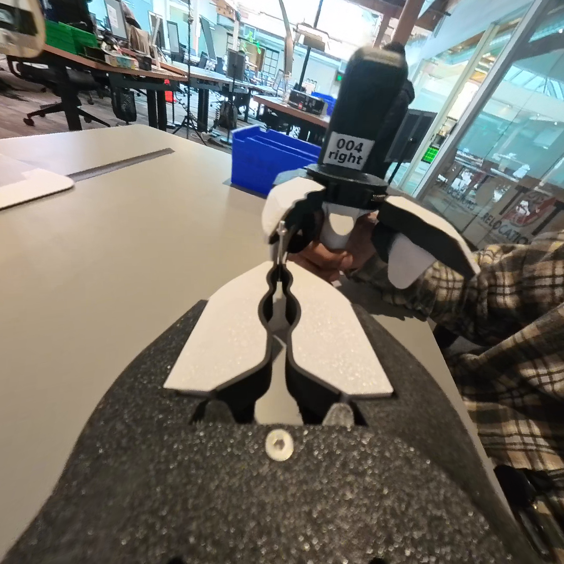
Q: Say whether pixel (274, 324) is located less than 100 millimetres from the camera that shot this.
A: No.
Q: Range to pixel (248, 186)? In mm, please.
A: About 547 millimetres.
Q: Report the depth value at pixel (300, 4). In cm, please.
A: About 448.2 centimetres.
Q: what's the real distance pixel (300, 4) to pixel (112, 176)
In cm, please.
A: About 652.4 centimetres.
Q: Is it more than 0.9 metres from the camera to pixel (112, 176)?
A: No.
